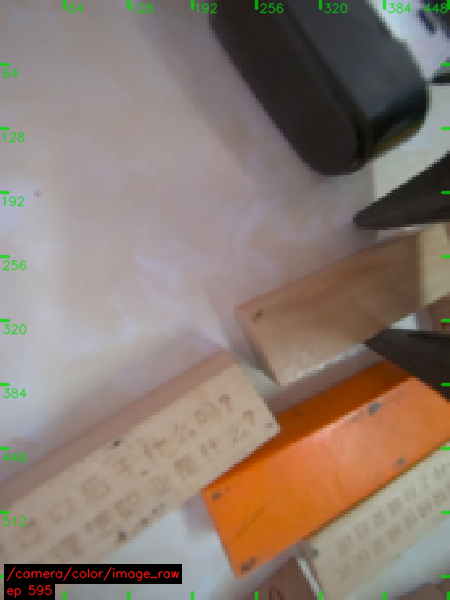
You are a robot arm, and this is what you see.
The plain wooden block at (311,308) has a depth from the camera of 0.076 m.
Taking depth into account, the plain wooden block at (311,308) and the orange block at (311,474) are 0.049 m apart.
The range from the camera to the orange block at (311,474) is 0.079 m.
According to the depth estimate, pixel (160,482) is 0.068 m from the camera.
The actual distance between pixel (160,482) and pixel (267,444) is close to 0.030 m.
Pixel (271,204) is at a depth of 0.084 m.
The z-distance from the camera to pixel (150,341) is 0.077 m.
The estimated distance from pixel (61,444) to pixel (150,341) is 0.036 m.
